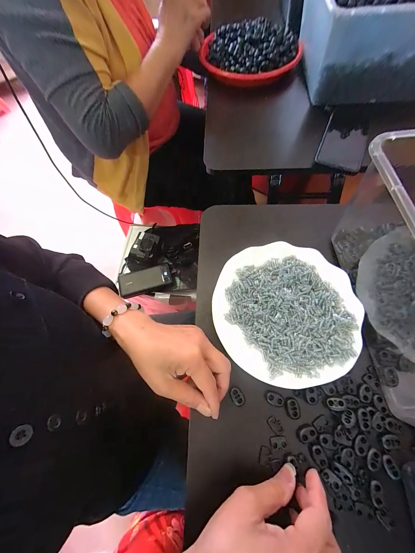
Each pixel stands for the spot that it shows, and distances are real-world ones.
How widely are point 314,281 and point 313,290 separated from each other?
0.040 feet

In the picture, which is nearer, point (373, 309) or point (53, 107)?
point (373, 309)

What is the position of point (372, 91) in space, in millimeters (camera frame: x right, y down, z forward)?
(332, -372, 429)

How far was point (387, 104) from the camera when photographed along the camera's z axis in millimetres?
455

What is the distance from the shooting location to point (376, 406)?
245 mm

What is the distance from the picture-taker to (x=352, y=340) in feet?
0.83

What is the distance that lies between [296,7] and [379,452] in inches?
33.32

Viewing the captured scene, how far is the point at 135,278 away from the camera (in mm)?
632

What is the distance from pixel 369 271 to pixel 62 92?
0.61 meters

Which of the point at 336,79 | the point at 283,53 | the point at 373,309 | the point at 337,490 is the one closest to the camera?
the point at 337,490

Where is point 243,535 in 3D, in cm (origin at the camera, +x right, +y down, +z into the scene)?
(2.9, 20.7, 17.0)

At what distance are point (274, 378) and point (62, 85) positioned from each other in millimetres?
608

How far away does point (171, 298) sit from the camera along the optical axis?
2.084 ft

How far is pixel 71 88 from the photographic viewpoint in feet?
1.31

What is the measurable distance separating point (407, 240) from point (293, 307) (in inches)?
7.98

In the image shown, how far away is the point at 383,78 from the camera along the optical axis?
1.340 feet

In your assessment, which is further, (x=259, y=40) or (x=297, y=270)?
(x=259, y=40)

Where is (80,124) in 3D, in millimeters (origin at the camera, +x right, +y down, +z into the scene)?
(-258, -310, 434)

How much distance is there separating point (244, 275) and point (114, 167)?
0.53 m

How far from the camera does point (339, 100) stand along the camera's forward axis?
452mm

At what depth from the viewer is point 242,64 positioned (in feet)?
1.58

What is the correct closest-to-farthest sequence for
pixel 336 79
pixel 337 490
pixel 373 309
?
pixel 337 490
pixel 373 309
pixel 336 79
